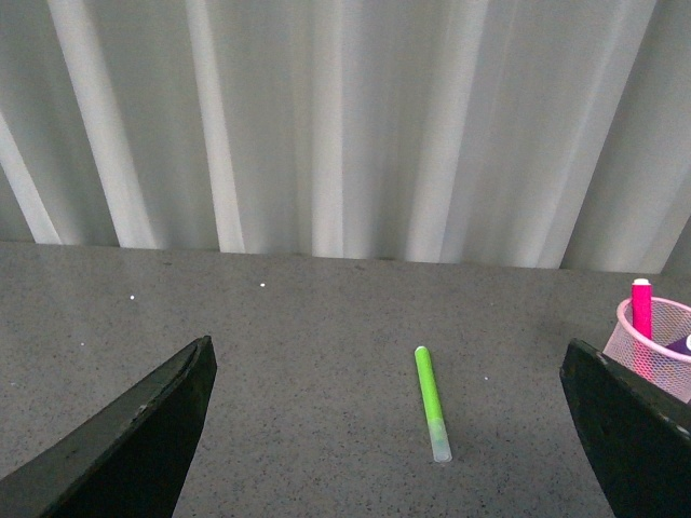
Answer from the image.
left or right of the jaws: the green marker located at (x=430, y=398)
Use a full sentence.
To bring the tool in line with the green marker located at (x=430, y=398), nudge it right.
The gripper needs to line up with the pink pen located at (x=641, y=290); what side-to-side move does that take, in m? Use a full sentence.
The left/right gap between the gripper fingers and the pink pen located at (x=641, y=290) measures 0.258 metres right.
What is the remaining forward travel for the fingers to reach the pink pen located at (x=641, y=290), in m? Use a full sentence.
Along the gripper's pointing direction, the pink pen located at (x=641, y=290) lies ahead of the fingertips by 0.243 metres.
